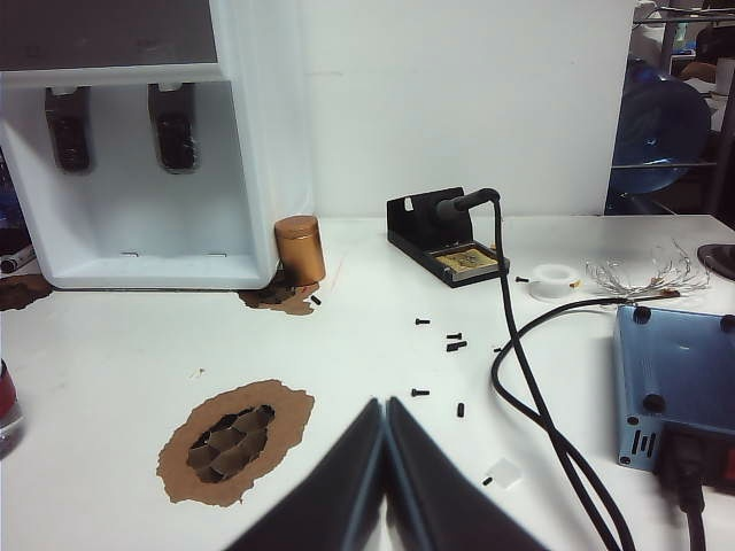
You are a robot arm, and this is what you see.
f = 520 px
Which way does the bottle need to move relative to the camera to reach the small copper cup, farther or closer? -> farther
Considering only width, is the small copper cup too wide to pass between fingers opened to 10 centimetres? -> No
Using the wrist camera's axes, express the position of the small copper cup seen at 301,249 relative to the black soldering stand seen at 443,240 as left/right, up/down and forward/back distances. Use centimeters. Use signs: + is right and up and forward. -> -16.1, -1.3, -5.5
